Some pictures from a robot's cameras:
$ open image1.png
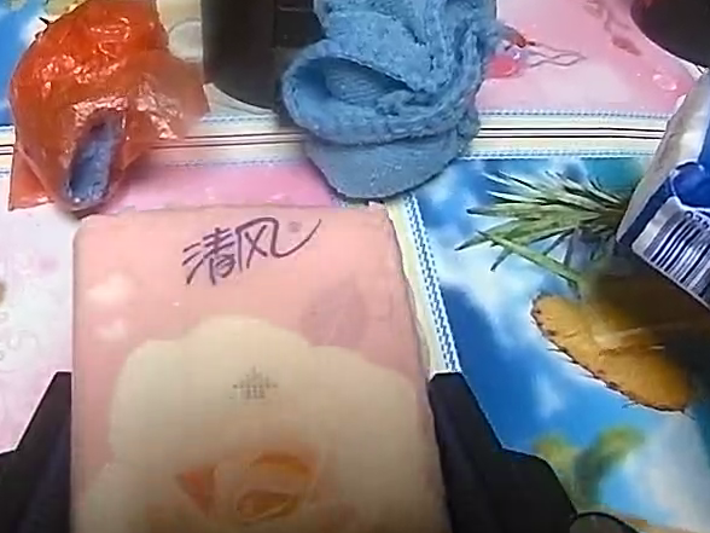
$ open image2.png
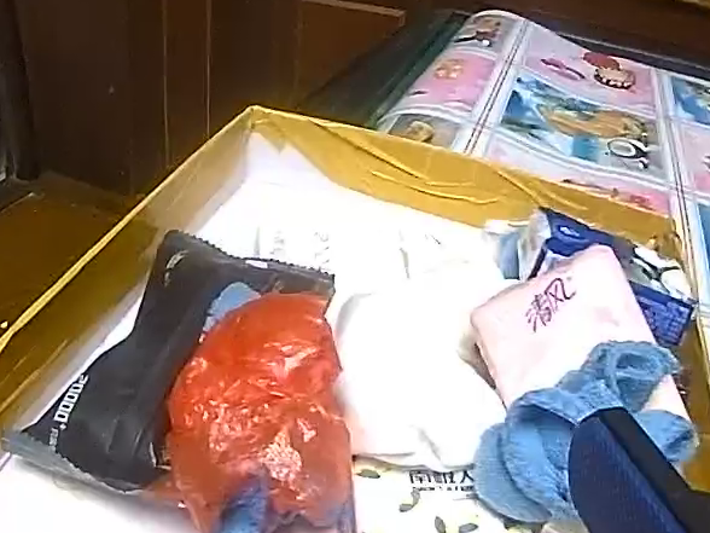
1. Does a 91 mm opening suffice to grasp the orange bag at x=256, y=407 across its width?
yes
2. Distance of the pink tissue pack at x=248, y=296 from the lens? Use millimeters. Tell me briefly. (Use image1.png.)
Looks like 118 mm.
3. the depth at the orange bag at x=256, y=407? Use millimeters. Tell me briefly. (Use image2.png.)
Maybe 179 mm.
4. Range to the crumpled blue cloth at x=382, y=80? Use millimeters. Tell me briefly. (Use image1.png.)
Estimated at 182 mm.
